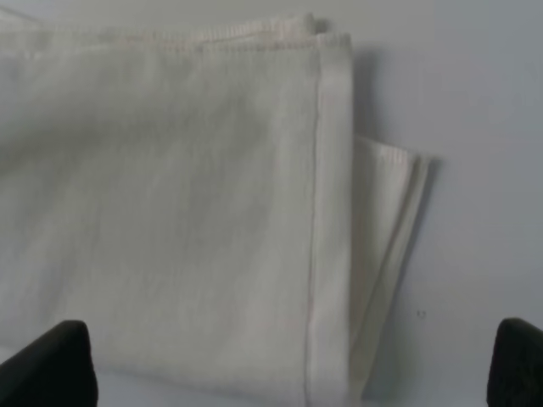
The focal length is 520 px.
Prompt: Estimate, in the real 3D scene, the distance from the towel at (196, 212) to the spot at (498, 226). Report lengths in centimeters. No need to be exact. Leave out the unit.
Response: 16

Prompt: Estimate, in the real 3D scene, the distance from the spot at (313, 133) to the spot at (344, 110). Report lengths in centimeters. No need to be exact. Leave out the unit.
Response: 2

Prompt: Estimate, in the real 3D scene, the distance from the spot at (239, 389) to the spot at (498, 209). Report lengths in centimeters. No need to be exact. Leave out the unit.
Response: 16

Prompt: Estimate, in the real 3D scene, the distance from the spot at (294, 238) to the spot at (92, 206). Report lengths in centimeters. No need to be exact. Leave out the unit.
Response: 11

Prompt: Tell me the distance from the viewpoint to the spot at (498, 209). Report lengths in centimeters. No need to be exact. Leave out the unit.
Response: 26

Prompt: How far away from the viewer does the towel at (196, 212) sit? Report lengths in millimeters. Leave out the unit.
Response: 277

